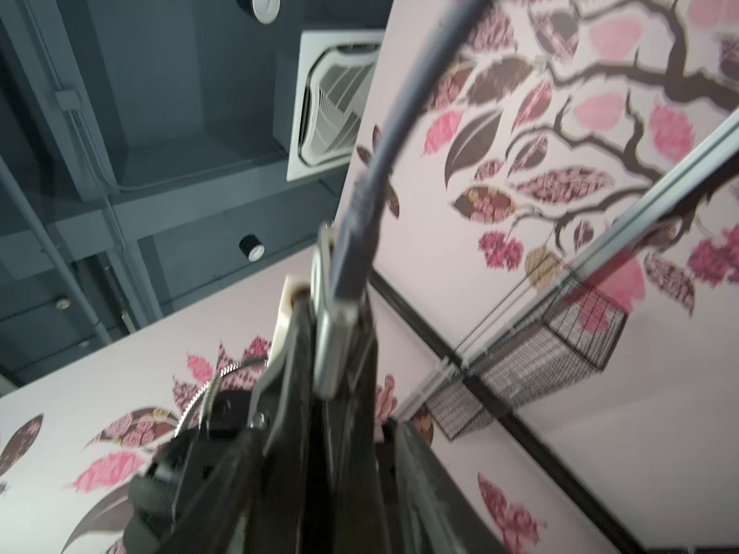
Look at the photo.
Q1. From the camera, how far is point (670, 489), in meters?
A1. Approx. 0.624 m.

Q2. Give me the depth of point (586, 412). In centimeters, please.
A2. Approx. 67.2 cm.

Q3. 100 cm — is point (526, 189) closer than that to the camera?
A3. Yes.

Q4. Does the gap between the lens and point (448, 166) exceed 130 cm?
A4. No.

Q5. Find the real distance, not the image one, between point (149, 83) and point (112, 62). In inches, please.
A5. Approx. 9.2 in.

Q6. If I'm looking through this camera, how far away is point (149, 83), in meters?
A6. Approx. 1.953 m.

